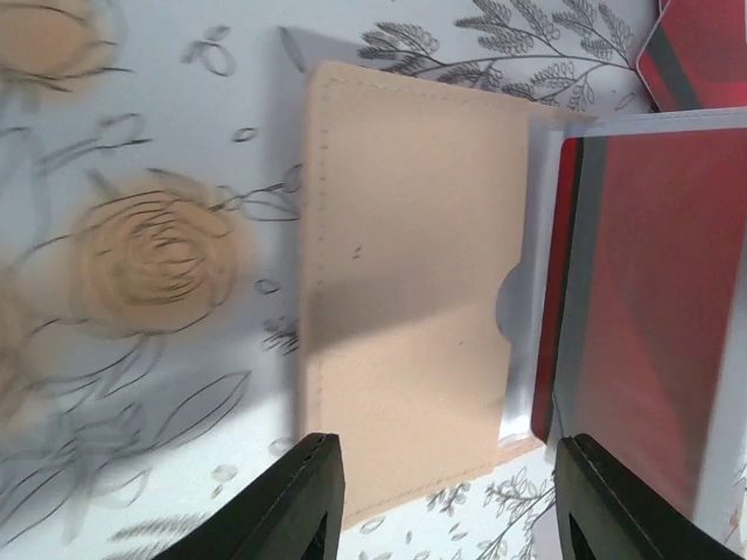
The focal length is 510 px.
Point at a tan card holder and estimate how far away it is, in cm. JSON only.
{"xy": [413, 204], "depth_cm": 11.4}
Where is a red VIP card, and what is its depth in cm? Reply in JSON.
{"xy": [696, 64], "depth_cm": 17.6}
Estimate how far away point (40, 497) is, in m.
0.087
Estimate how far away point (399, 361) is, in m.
0.120
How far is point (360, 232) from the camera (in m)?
0.109
